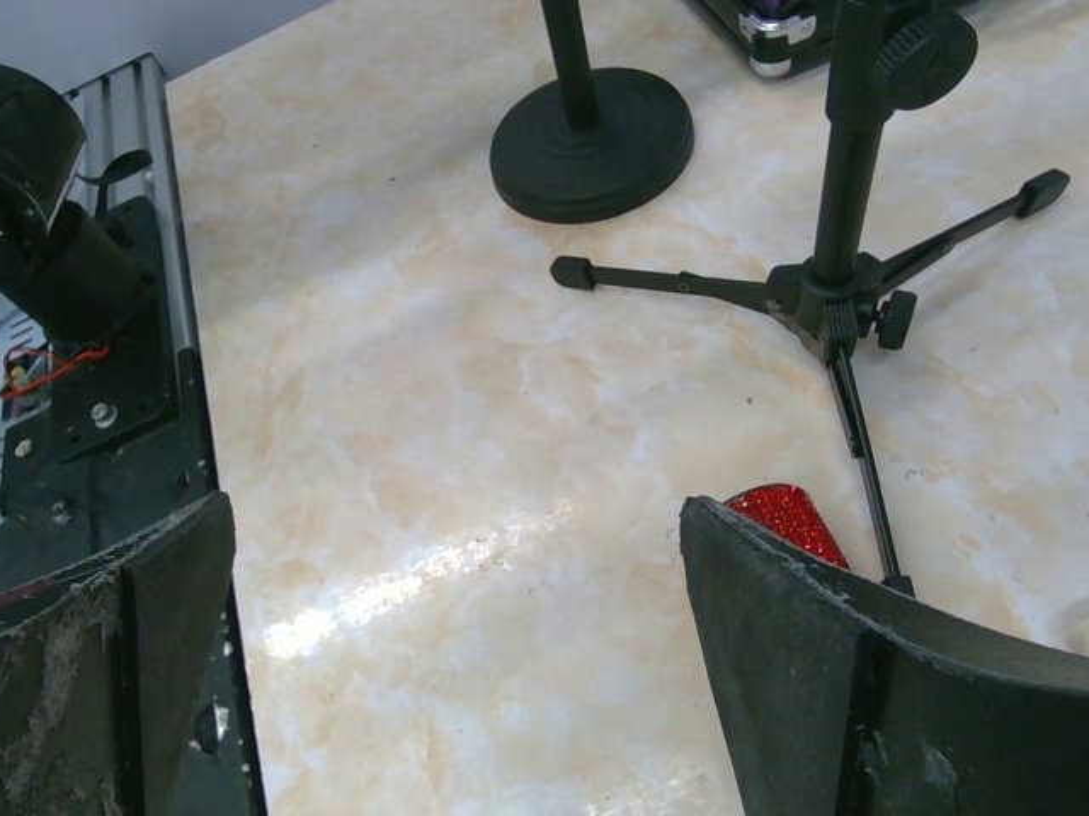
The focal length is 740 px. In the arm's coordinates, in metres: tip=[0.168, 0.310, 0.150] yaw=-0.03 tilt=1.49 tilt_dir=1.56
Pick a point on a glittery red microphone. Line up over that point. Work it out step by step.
Glittery red microphone: pixel (780, 505)
Where the gripper would land: (566, 693)
Offset right in the image ≈ 0.080 m
Offset up in the image ≈ 0.042 m
Image right, in the arm's axes = (cos(yaw), sin(yaw)) = (cos(-0.03), sin(-0.03)) = (1.000, -0.030)
Image up, in the arm's axes = (-sin(yaw), cos(yaw)) = (0.030, 1.000)
Move = offset right × image right + offset up × image up = 0.080 × (1.000, -0.030) + 0.042 × (0.030, 1.000) = (0.081, 0.040) m
Target = tip + move = (0.168, 0.310) + (0.081, 0.040) = (0.249, 0.350) m
Length of the move = √(0.081² + 0.040²) = 0.090 m
Lined up already (within 0.02 m)? 0.090 ≥ 0.02, so no
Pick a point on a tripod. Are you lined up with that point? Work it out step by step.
Tripod: pixel (904, 46)
Where the gripper would land: (566, 693)
Offset right in the image ≈ 0.113 m
Offset up in the image ≈ 0.098 m
Image right, in the arm's axes = (cos(yaw), sin(yaw)) = (cos(-0.03), sin(-0.03)) = (1.000, -0.030)
Image up, in the arm's axes = (-sin(yaw), cos(yaw)) = (0.030, 1.000)
Move = offset right × image right + offset up × image up = 0.113 × (1.000, -0.030) + 0.098 × (0.030, 1.000) = (0.116, 0.095) m
Target = tip + move = (0.168, 0.310) + (0.116, 0.095) = (0.284, 0.405) m
Length of the move = √(0.116² + 0.095²) = 0.150 m
Lined up (within 0.02 m)? 0.150 ≥ 0.02, so no
